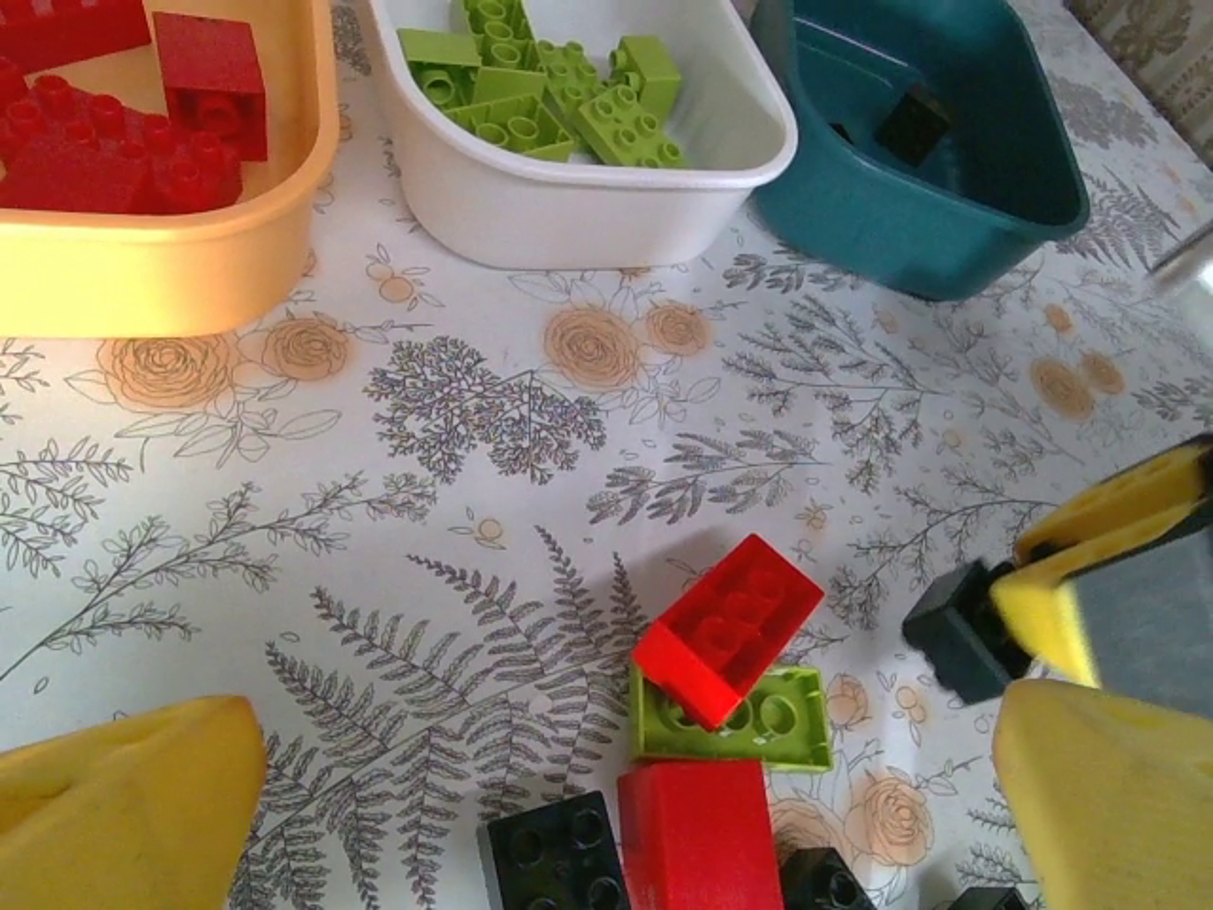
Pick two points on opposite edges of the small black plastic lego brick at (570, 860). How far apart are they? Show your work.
Physical span ≈ 3.0 cm
Endpoints: (498, 879), (615, 849)
Apparent span = √((615 − 498)² + (879 − 849)²) = 121 px
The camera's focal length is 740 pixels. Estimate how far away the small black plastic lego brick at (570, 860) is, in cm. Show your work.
Depth = focal length × physical span / apparent span = 740 × 3.0 / 121 = 18.3 cm
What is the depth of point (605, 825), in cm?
18.9
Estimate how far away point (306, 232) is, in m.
0.24
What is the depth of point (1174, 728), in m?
0.07
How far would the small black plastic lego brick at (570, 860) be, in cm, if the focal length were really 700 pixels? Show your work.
Depth = focal length × physical span / apparent span = 700 × 3.0 / 121 = 17.4 cm
